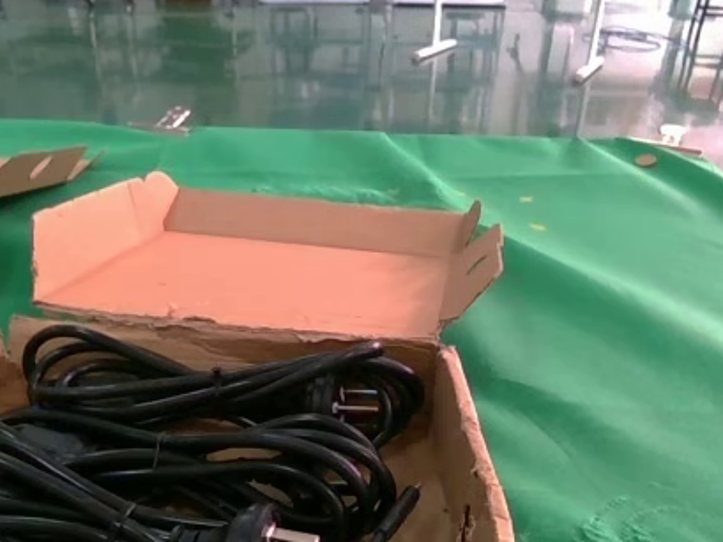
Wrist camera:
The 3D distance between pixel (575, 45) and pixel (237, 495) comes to 3.90 metres.
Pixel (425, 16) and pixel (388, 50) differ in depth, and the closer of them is pixel (388, 50).
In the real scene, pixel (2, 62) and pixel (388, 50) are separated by 2.05 metres, point to point.
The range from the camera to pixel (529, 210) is 0.57 metres.
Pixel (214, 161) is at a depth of 0.65 metres.
